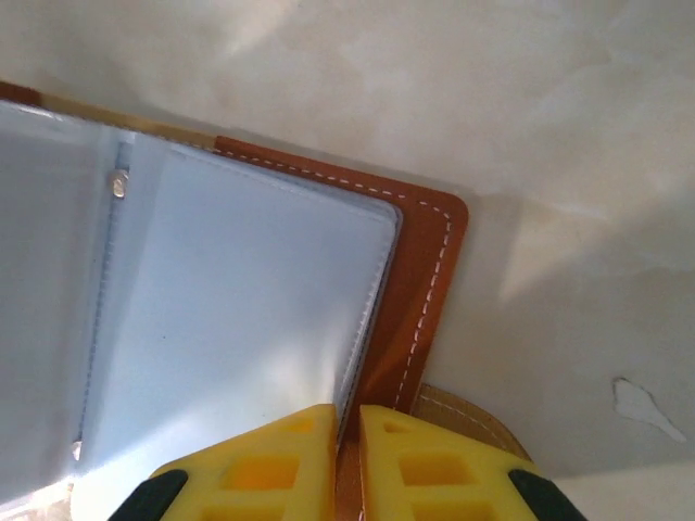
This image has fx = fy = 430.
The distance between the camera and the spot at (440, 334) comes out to 92 millimetres.
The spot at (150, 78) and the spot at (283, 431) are 88 millimetres apart.
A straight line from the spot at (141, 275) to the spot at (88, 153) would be 31 millimetres long.
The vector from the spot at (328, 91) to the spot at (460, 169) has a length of 33 millimetres.
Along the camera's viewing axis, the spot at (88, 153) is 98 millimetres out.
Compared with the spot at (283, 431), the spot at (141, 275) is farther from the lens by 27 millimetres.
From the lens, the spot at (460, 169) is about 88 millimetres away.
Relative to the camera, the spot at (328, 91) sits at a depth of 93 millimetres.
